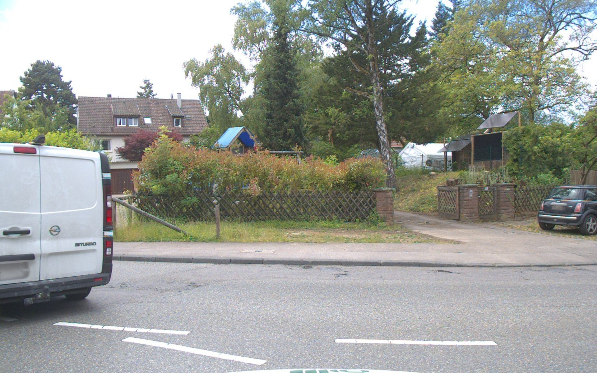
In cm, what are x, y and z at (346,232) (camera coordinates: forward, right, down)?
(1472, 125, 137)

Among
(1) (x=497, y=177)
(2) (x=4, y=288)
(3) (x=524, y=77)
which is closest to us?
(2) (x=4, y=288)

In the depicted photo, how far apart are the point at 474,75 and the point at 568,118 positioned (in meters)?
8.49

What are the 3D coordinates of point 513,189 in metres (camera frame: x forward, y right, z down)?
(17.91, 7.48, 0.20)

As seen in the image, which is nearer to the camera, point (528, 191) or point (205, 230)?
point (205, 230)

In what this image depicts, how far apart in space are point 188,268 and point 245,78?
33.0 meters

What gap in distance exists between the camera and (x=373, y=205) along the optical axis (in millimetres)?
16102

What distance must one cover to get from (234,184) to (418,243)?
19.9ft

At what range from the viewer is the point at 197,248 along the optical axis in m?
11.5

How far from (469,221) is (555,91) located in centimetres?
1351

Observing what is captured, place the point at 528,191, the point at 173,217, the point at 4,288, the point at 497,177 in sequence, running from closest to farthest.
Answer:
the point at 4,288 < the point at 173,217 < the point at 528,191 < the point at 497,177

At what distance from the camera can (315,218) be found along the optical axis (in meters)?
15.6

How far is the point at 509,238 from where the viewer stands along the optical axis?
1322cm

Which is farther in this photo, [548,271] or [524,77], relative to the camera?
[524,77]

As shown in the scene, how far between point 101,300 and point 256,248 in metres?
5.14

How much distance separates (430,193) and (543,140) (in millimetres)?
4860

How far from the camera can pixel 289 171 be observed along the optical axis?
1594cm

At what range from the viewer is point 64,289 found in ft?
18.2

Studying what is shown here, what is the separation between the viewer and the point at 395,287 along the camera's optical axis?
25.5ft

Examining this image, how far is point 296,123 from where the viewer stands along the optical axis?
122 ft

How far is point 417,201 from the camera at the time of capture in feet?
69.6

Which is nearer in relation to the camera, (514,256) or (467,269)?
(467,269)

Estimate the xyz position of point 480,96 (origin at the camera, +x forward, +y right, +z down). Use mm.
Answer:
(28934, 10214, -4793)
